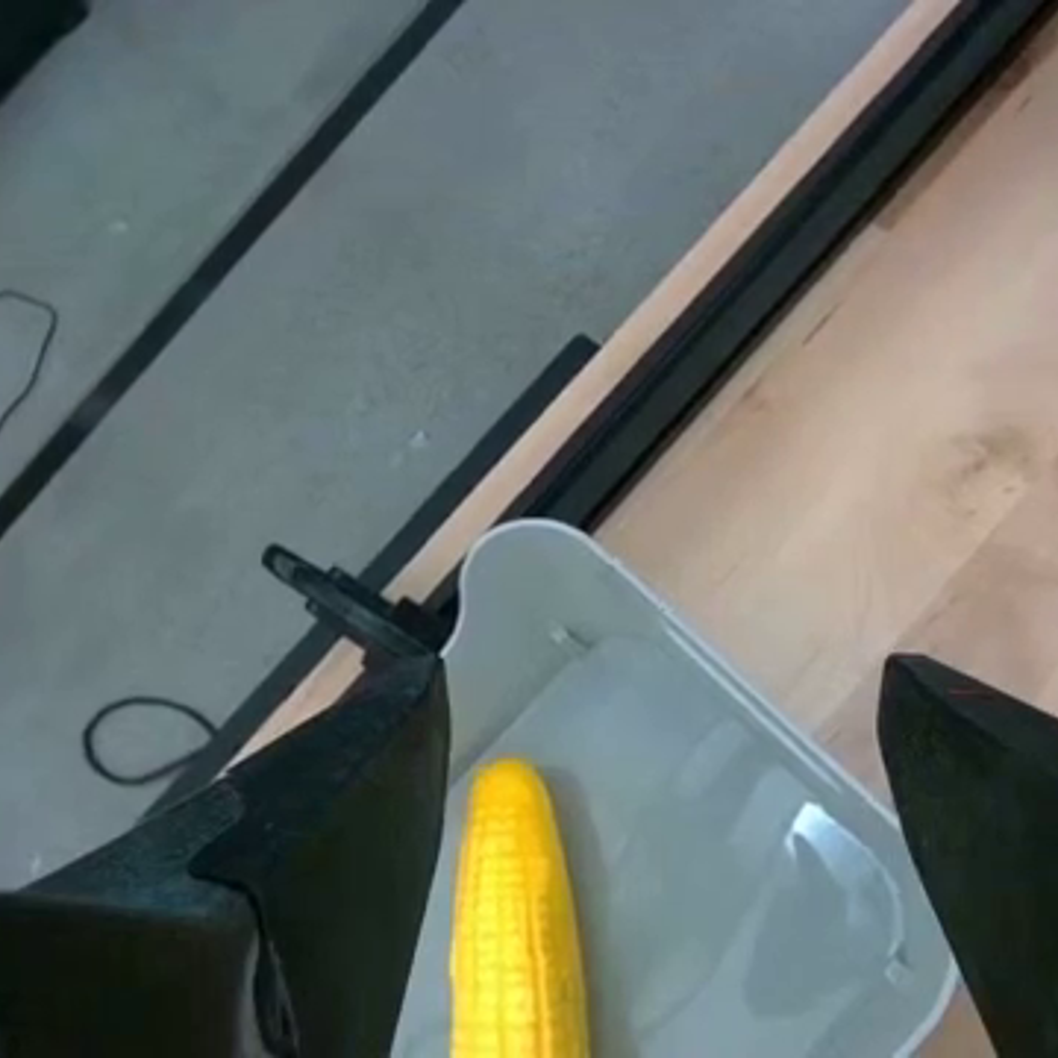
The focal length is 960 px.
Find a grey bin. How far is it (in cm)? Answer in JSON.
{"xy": [689, 809], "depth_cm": 27.4}
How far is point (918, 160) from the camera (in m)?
0.322
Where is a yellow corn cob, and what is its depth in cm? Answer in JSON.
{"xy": [512, 912], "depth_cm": 24.9}
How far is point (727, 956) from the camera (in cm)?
25.8
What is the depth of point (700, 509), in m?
0.306
